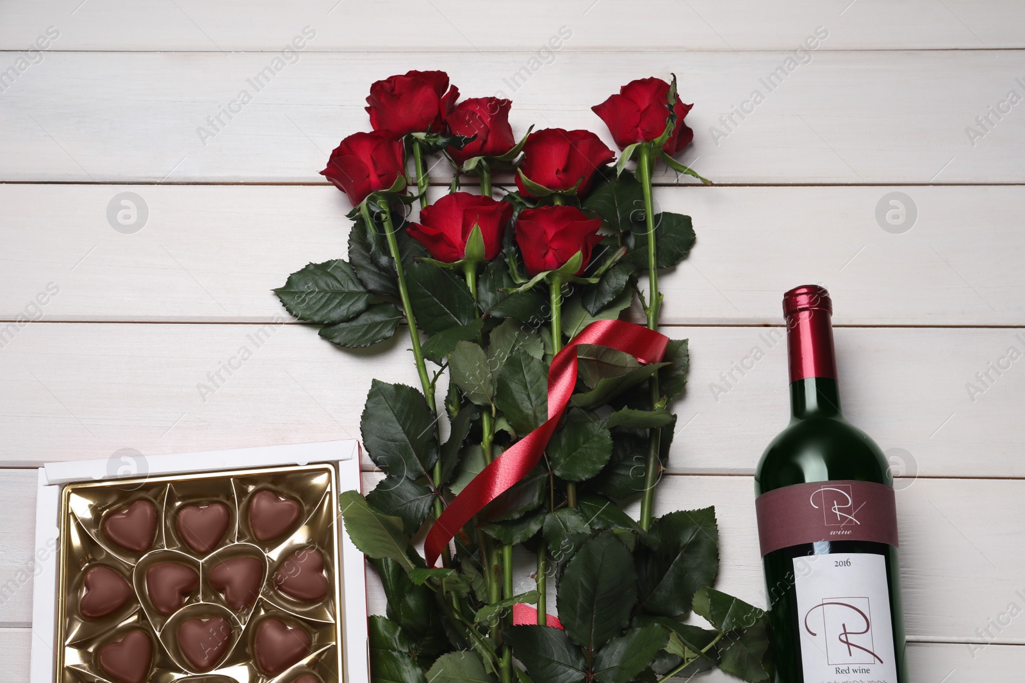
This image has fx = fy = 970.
Q: How much is the width of the red foil capsule? Give it in millimeters. No need to be exact.
A: 25
Q: Give the true size of the green leaf at <598, 592> along its longest axis. Give it in millimeters. No need to be exact.
A: 62
Q: distance the green leaf at <598, 592> and the red foil capsule at <810, 332>
Give it in millimeters. No need to be exact.
A: 183
Q: I need to know which of the wine bottle label at <826, 514> and the green rose stem at <653, 324> is farther from the camera.
A: green rose stem
Q: I'm about to grab the green leaf at <598, 592>. How wide is it? Give it in millimeters. No need to be exact.
A: 42
